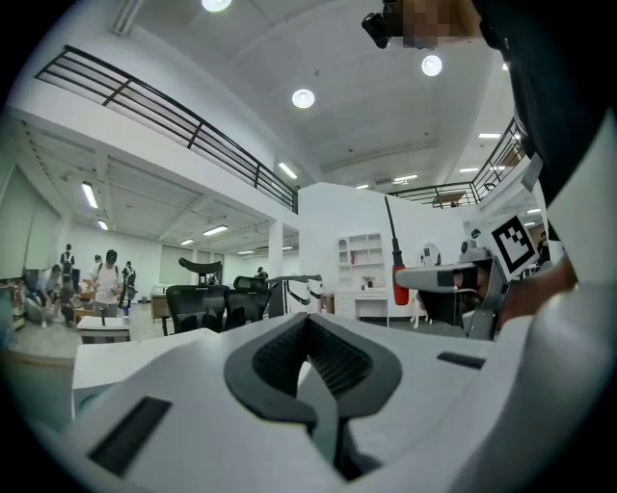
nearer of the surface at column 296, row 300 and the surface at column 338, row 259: the surface at column 296, row 300
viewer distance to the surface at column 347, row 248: 3.13 m
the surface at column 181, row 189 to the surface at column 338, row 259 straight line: 3.48 m
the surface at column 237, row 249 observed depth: 6.30 m
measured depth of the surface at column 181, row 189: 2.06 m
